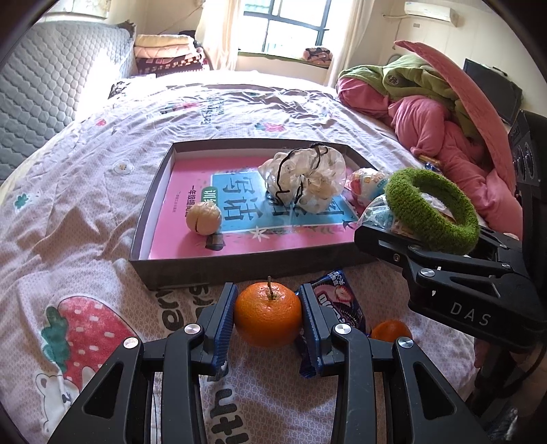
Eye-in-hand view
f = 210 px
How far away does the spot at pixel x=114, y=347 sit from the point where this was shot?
The depth is 0.102 m.

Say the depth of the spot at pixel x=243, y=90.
Somewhere near 0.649 m.

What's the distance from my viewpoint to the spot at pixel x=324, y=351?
Its depth is about 0.069 m.

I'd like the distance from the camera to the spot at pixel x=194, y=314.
It's 0.137 m away.

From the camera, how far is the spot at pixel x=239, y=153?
Around 0.312 m.

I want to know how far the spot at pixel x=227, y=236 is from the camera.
Roughly 0.197 m.

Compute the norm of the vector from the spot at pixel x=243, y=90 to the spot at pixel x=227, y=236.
They're about 0.703 m apart.

